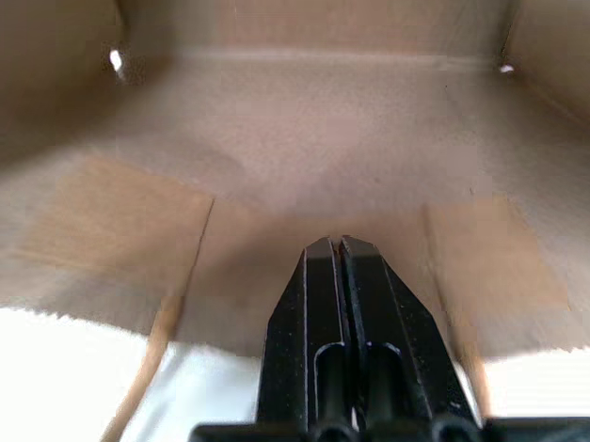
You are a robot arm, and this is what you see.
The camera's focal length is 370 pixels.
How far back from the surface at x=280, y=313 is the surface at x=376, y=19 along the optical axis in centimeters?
Roughly 10.3 centimetres farther from the camera.
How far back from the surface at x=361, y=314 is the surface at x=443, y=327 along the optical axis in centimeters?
Roughly 2.1 centimetres farther from the camera.
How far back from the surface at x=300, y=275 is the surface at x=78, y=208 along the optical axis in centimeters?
Roughly 3.4 centimetres farther from the camera.
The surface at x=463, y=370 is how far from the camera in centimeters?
Roughly 7.4 centimetres from the viewpoint.
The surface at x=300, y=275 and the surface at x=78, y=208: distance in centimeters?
Close to 7.6 centimetres.
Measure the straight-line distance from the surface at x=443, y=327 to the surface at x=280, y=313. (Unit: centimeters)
Roughly 4.3 centimetres in a straight line.
